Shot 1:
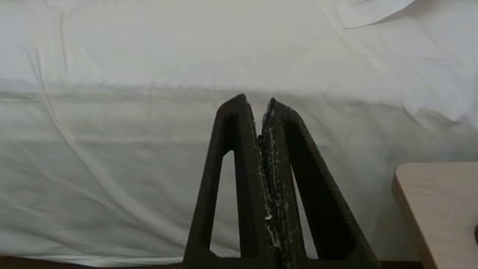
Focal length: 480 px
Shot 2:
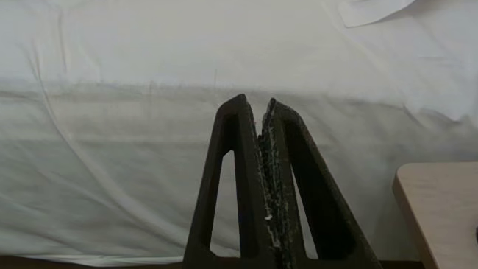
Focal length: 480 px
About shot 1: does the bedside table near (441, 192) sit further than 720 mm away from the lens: no
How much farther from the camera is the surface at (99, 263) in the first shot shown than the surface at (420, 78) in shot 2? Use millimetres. 102 mm
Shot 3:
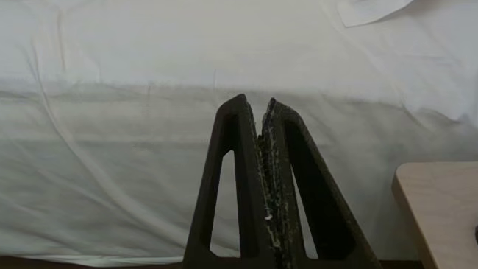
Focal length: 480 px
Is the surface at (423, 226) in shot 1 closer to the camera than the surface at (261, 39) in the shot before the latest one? yes
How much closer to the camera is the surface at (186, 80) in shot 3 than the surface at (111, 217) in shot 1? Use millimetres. 71 mm
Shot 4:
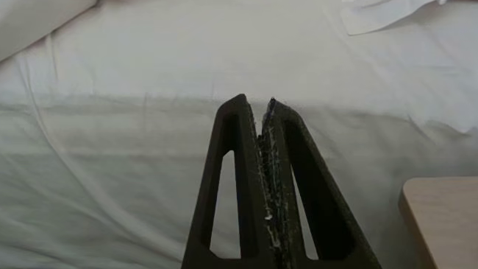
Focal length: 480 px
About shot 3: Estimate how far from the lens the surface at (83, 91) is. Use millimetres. about 452 mm
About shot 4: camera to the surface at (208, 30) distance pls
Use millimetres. about 492 mm
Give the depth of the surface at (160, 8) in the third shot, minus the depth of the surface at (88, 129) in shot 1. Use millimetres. 70 mm
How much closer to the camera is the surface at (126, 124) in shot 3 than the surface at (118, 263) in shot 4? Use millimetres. 74 mm
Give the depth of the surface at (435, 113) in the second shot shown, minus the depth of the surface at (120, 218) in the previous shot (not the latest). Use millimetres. -68 mm
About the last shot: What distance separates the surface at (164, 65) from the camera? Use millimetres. about 452 mm
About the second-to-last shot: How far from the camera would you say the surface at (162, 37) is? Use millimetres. about 489 mm
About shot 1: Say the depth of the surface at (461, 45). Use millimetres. about 481 mm
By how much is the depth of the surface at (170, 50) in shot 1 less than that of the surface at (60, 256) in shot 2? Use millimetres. 77 mm
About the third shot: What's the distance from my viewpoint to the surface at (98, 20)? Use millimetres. about 511 mm
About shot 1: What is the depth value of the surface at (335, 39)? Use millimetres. about 487 mm
